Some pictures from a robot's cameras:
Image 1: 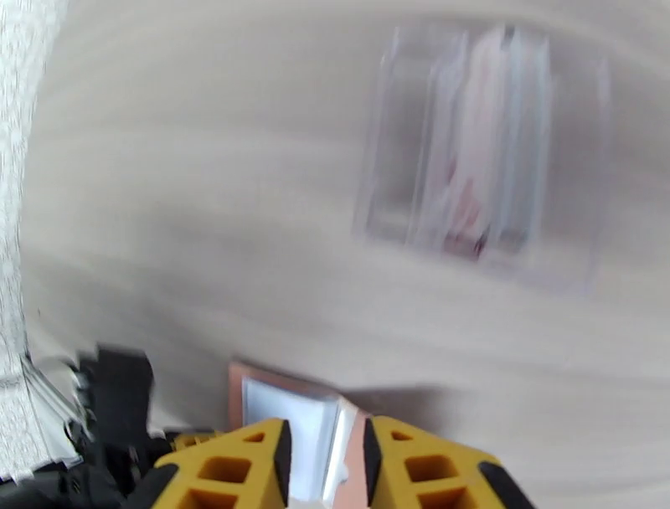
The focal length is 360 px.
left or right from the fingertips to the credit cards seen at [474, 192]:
right
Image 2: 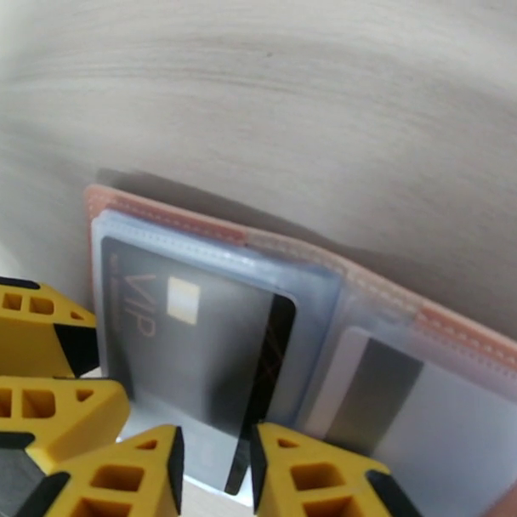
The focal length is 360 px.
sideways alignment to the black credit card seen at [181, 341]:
13 millimetres to the left
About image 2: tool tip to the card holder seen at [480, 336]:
69 millimetres
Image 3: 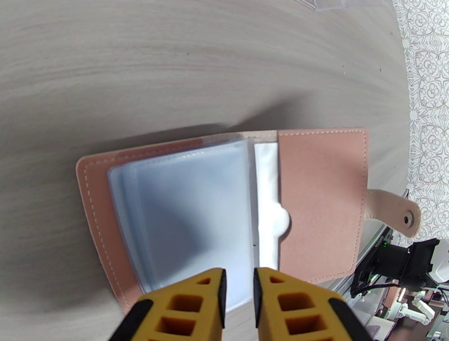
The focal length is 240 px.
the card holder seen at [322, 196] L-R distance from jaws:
51 millimetres to the right
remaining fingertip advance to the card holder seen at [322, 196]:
49 millimetres
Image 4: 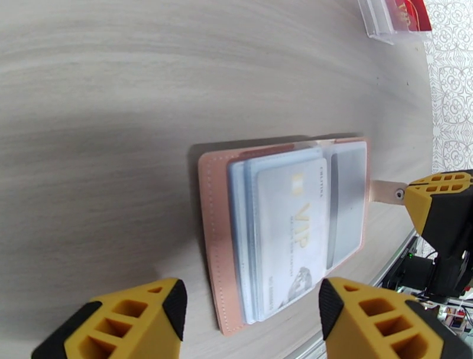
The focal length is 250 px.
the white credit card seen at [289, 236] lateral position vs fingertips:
22 millimetres to the right
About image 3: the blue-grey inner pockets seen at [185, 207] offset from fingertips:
22 millimetres to the left, 24 millimetres up, 20 millimetres forward
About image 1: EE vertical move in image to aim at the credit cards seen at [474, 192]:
up
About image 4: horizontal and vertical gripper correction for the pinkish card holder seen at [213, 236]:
16 millimetres to the left, 10 millimetres up
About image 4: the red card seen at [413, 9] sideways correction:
203 millimetres to the right
